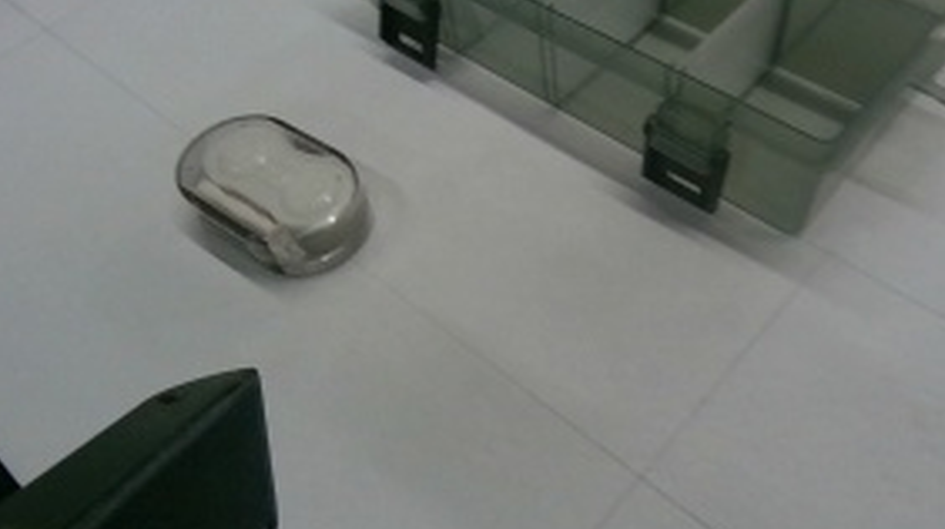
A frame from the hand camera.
> Find the true width of the case. Report lengths in cm. Leave out the unit.
4.1
> Distance of the case from the lens? Report lengths in cm. Leave out the unit.
22.2
